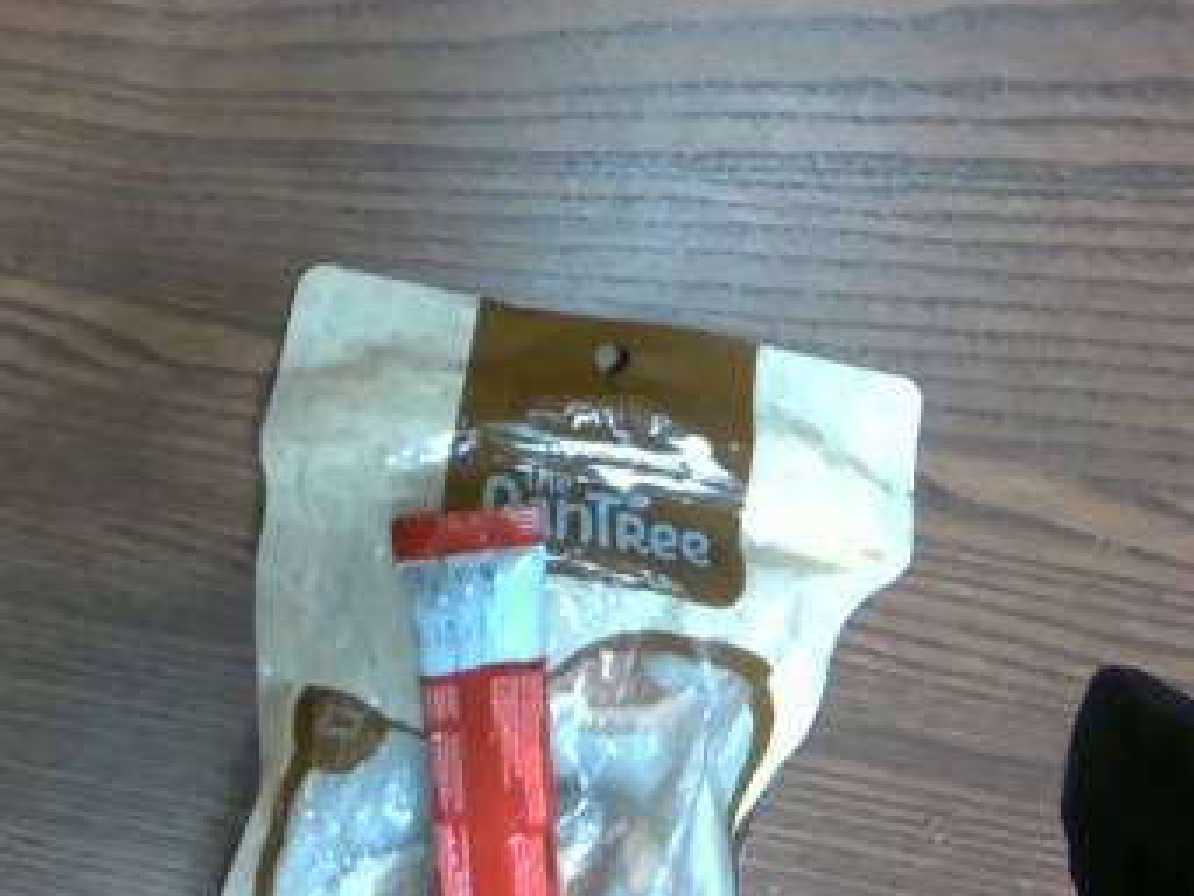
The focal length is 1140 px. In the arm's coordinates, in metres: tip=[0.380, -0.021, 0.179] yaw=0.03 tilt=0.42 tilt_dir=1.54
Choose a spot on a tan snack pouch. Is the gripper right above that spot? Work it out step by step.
Tan snack pouch: pixel (709, 453)
Going straight down, the gripper lands at: (428, 452)
Error right in the image ≈ 0.065 m
Error up in the image ≈ -0.001 m
Image right, in the arm's axes = (cos(yaw), sin(yaw)) = (cos(0.03), sin(0.03)) = (1.000, 0.030)
Image up, in the arm's axes = (-sin(yaw), cos(yaw)) = (-0.030, 1.000)
Move = error right · image right + error up · image up = 0.065 · (1.000, 0.030) + (-0.001) · (-0.030, 1.000) = (0.065, 0.001) m
Goal = tip + move = (0.380, -0.021) + (0.065, 0.001) = (0.445, -0.020) m
Length of the move = √(0.065² + 0.001²) = 0.065 m
Lined up (within 0.02 m)? 0.065 ≥ 0.02, so no
